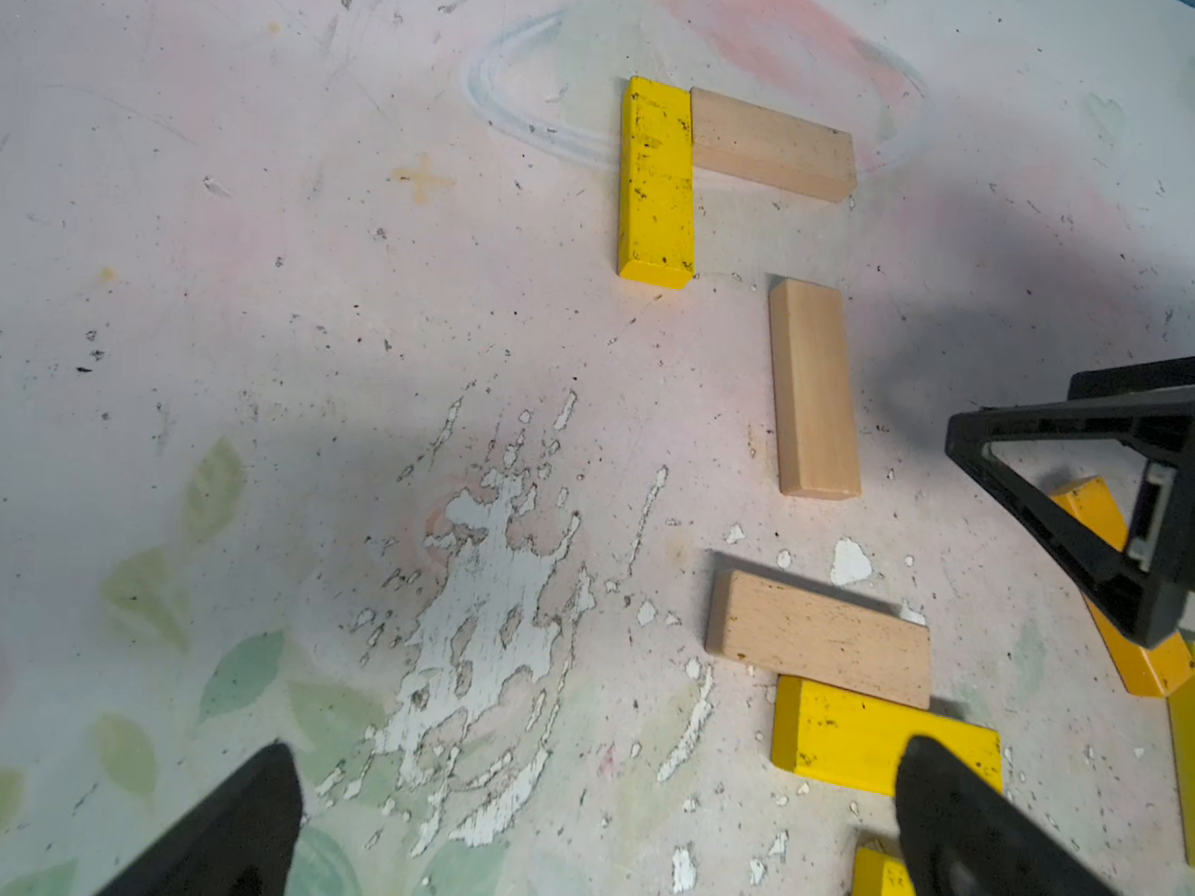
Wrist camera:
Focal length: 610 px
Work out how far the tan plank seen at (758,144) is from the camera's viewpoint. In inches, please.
Approximately 11.3 inches.
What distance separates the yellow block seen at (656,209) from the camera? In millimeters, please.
The yellow block seen at (656,209) sits about 257 millimeters away.
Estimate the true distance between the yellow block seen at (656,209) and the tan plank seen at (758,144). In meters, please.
Looks like 0.069 meters.
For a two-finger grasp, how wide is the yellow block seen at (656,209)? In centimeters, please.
Around 3.2 centimeters across.
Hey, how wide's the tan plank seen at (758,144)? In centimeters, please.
About 3.4 centimeters, judging by the image.
